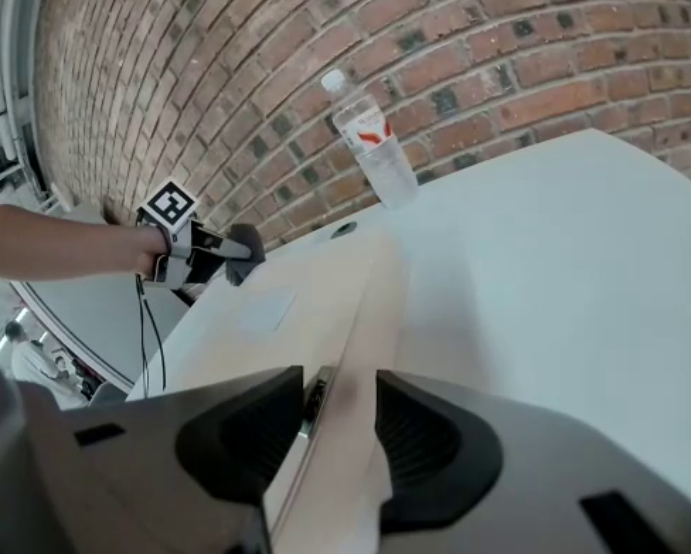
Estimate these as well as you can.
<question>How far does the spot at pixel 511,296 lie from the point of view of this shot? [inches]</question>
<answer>5.6</answer>
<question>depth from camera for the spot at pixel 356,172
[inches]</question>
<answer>15.6</answer>
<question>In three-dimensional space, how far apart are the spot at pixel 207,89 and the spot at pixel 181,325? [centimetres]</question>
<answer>73.8</answer>
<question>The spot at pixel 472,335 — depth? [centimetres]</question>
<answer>14.4</answer>
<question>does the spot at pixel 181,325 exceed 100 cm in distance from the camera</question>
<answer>No</answer>
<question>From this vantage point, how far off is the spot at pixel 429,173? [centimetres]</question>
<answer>36.0</answer>
